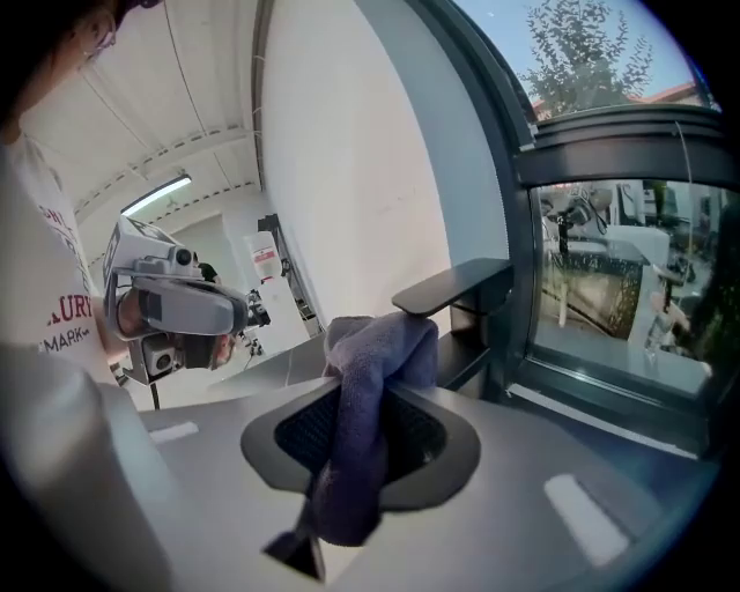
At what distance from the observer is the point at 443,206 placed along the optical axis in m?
0.21

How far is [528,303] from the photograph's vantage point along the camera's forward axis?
0.40m

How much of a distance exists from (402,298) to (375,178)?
0.977ft

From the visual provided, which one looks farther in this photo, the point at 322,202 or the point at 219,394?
the point at 322,202

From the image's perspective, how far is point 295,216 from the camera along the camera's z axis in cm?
120.6

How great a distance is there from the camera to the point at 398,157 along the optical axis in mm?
234

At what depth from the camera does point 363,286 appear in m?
0.56

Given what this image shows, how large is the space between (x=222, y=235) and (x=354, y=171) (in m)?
4.38

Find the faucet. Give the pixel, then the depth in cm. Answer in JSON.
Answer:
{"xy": [452, 287], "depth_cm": 10.3}

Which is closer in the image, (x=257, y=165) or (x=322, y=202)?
(x=322, y=202)

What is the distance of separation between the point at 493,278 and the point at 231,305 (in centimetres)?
17.7

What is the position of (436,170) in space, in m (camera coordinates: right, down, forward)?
(0.095, -0.166, 0.199)

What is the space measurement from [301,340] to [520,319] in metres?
1.75

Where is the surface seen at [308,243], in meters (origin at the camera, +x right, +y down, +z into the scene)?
(-0.389, -0.329, 1.107)

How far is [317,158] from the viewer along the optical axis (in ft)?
1.66

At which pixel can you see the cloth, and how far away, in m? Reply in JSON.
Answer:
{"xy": [368, 380], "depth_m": 0.086}

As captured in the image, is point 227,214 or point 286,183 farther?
point 227,214

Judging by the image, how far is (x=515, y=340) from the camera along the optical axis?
0.40m

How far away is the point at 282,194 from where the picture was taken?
4.743ft
